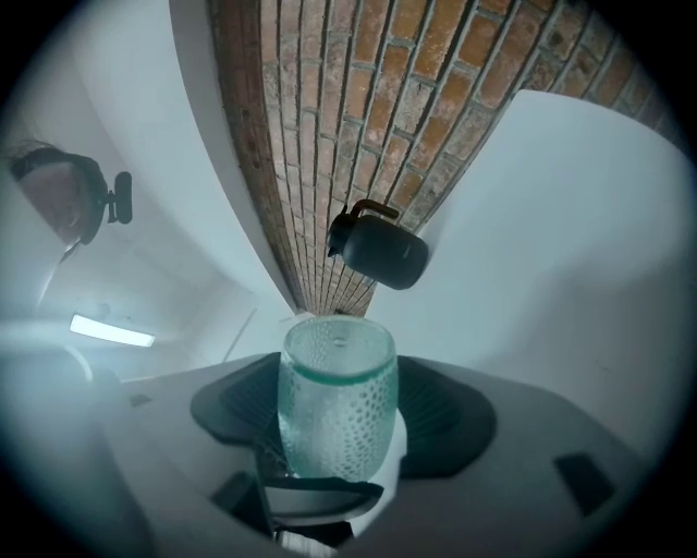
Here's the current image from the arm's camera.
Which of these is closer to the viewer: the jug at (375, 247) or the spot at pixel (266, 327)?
The nearer one is the jug at (375, 247).
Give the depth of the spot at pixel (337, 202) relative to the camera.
Roughly 51.8 cm from the viewpoint.
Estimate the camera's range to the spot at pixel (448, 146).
24.7 cm or so.
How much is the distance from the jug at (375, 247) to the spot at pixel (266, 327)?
Estimated: 257.1 cm.
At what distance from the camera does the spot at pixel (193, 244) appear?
It's 168.7 cm away.
